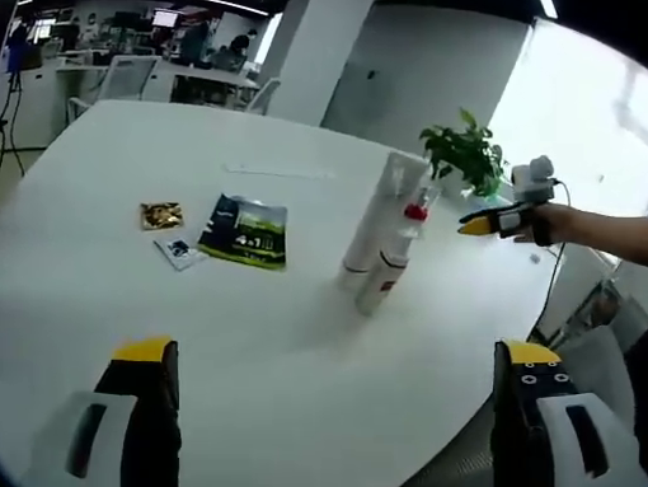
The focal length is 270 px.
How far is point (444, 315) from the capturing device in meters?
0.375

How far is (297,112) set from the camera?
2.897 m

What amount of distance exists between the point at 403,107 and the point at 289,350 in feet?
10.617

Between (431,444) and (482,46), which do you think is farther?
(482,46)

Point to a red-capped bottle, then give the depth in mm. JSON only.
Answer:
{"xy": [402, 237], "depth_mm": 277}

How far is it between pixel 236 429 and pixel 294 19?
130.95 inches

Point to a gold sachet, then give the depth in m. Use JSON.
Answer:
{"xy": [160, 216], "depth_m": 0.329}

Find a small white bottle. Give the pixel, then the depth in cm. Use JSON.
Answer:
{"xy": [374, 288], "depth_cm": 30.7}

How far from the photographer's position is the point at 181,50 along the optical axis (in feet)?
9.619

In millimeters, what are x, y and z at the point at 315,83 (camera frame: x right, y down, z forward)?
(-116, -1846, 2727)

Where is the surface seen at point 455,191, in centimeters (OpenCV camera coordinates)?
(53.8, -20.8, 99.4)

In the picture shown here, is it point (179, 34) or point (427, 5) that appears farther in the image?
point (179, 34)

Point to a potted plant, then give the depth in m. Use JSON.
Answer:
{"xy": [463, 154], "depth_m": 0.901}

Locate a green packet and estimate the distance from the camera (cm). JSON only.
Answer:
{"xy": [244, 233], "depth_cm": 37.1}

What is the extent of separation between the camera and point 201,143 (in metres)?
0.587

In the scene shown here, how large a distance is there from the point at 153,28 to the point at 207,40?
132.3 centimetres

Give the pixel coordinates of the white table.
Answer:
(79, 300)

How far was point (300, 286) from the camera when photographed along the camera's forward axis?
33.0 centimetres

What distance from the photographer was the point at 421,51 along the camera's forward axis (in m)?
2.485

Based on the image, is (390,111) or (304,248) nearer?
(304,248)

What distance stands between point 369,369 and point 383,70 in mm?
3692

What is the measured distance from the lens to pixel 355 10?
221.4 centimetres

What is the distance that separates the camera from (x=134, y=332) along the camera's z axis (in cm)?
19.5
